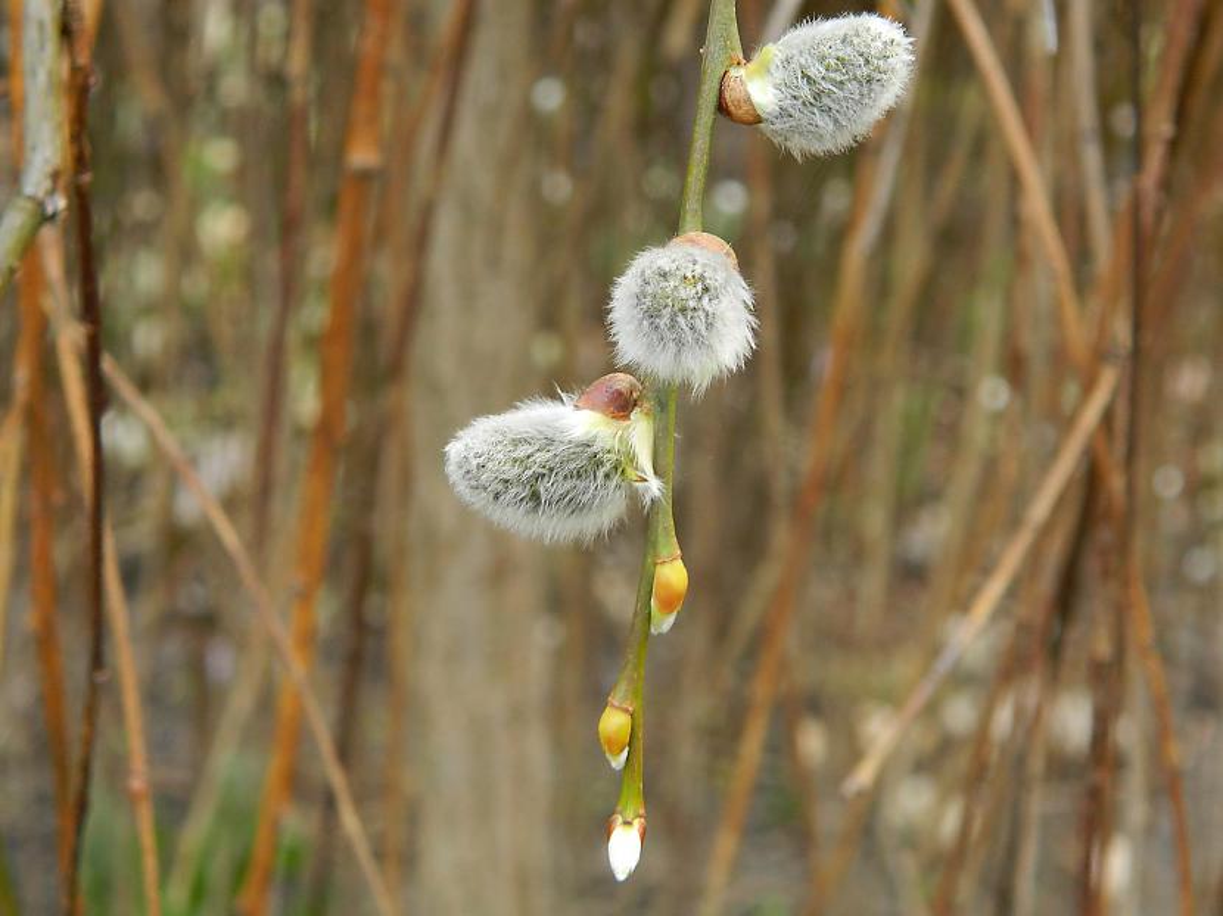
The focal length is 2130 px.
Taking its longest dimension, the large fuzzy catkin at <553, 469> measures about one inch.
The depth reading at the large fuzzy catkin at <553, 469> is eleven inches.
